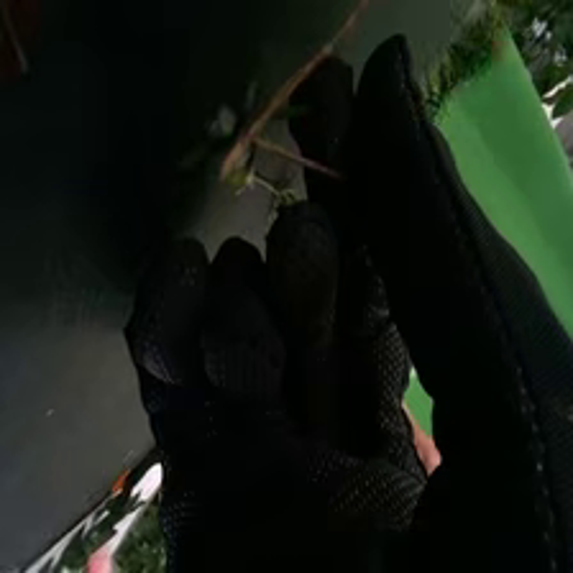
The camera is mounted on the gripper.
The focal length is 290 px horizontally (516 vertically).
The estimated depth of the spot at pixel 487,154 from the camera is 1.2 meters.
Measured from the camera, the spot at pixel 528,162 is 1.2 meters away.
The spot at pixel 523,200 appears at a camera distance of 1.2 meters.
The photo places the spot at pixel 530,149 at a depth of 1.2 meters.
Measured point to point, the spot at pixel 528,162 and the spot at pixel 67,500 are 1.6 meters apart.
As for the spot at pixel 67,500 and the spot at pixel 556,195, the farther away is the spot at pixel 556,195.
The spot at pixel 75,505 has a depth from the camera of 0.2 meters.
